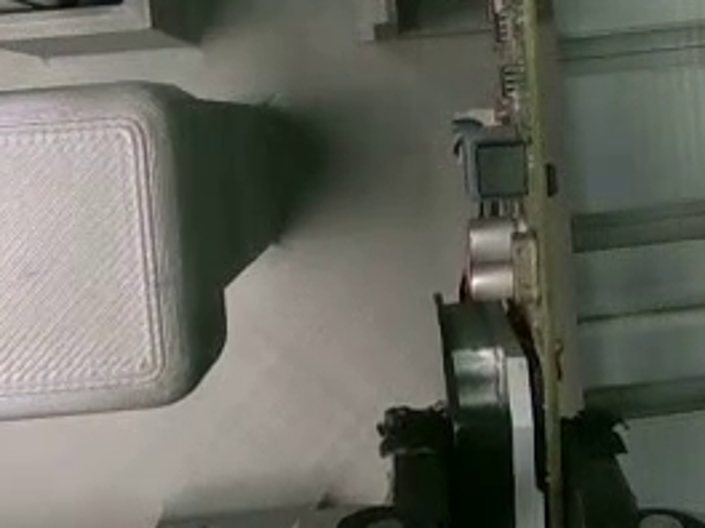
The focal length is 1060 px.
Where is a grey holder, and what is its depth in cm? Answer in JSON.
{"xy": [60, 233], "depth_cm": 8.9}
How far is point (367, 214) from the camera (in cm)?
23.2
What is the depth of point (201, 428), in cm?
23.1
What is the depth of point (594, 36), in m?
0.237
